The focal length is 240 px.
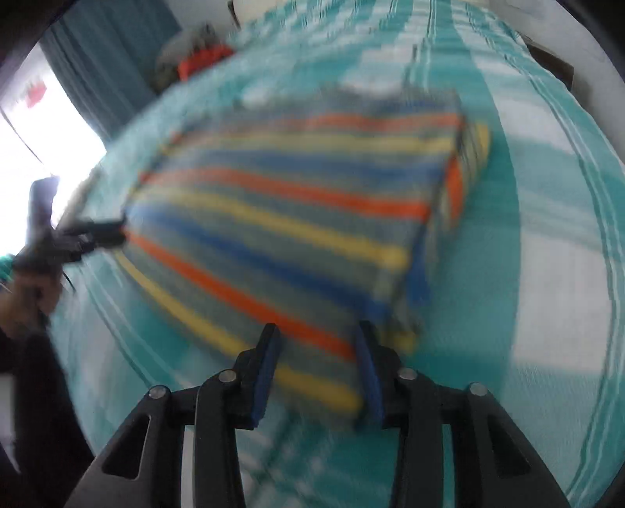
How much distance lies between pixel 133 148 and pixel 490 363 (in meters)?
0.673

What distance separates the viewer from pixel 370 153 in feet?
0.488

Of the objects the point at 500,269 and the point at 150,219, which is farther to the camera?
the point at 150,219

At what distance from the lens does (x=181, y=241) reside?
0.170 m

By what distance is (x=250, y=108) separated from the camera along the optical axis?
9.58 inches

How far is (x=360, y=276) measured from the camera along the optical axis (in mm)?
118

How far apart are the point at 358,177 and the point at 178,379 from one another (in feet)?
0.555

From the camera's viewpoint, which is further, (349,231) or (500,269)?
(349,231)

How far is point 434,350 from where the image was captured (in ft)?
0.312

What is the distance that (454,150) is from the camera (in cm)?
12.4

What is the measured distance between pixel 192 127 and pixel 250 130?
0.147m

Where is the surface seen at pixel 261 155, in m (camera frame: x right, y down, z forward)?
(-0.045, -0.096, 0.185)

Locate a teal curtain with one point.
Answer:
[109, 70]

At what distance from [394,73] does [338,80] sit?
67 mm

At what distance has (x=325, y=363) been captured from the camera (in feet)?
0.351

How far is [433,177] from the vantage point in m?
0.125

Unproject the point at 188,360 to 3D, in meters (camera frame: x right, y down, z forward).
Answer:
(-0.077, 0.056, 0.123)

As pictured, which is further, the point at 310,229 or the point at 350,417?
the point at 310,229
